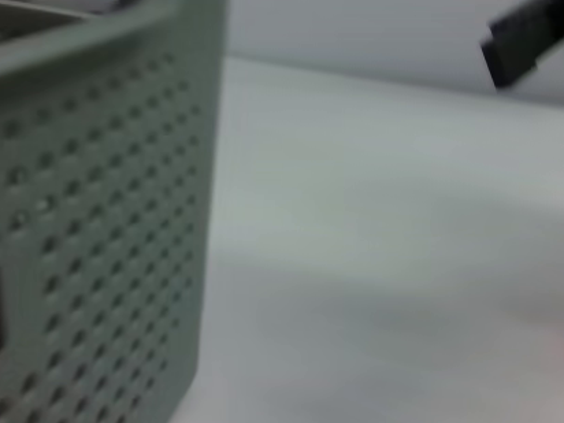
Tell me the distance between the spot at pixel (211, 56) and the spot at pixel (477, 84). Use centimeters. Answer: 53.9 cm.
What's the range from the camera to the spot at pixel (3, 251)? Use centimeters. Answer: 17.2 cm.
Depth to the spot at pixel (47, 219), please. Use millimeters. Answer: 185 mm.
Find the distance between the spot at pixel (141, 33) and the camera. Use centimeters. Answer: 20.9 cm.
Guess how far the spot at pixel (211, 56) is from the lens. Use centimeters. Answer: 25.9 cm.
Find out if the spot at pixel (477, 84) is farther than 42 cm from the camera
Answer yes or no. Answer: Yes.
